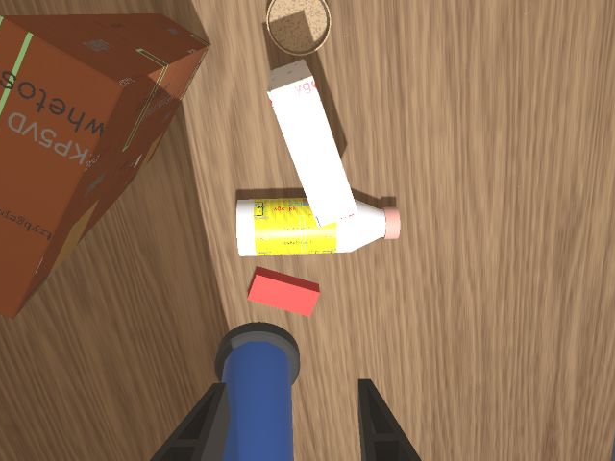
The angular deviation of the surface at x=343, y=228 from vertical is 74 deg.
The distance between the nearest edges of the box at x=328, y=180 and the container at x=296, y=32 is 0.5 centimeters.
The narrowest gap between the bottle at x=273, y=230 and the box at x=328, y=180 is 1.4 centimeters.
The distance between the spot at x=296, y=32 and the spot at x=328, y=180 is 15.2 centimeters.
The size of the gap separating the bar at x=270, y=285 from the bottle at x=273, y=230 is 2.8 centimeters.
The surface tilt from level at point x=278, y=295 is 0 deg.
